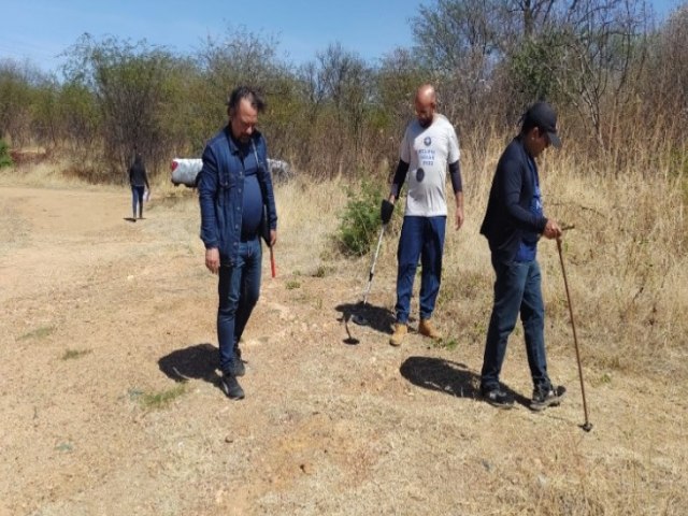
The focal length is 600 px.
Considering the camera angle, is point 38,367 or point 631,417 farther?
point 38,367

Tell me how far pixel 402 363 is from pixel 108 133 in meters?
23.2

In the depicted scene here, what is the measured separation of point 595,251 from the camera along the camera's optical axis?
6129 millimetres

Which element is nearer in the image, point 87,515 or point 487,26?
point 87,515

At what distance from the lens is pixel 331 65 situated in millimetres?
24359

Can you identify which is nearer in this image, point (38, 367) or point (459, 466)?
point (459, 466)

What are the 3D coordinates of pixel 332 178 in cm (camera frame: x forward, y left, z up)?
(1277, 24, 168)

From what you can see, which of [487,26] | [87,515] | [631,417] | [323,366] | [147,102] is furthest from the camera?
[147,102]

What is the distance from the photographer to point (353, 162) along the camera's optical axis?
41.6 feet

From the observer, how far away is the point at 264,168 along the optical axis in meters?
4.07

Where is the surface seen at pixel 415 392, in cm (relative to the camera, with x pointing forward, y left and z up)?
(414, -49, -93)

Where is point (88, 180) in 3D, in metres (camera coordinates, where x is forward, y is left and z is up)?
(24.45, 10.37, 3.17)

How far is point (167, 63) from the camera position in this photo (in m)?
22.8

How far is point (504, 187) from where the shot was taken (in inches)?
139

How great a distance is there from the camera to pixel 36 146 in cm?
3077

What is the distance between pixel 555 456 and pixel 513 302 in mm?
901

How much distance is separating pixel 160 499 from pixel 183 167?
16.4m

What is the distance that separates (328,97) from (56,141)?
15928 mm

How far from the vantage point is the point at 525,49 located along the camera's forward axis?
10.4m

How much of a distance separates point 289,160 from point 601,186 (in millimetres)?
9433

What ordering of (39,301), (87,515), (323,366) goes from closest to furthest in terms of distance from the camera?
1. (87,515)
2. (323,366)
3. (39,301)

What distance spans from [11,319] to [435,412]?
462cm

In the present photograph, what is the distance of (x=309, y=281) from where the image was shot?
21.9ft
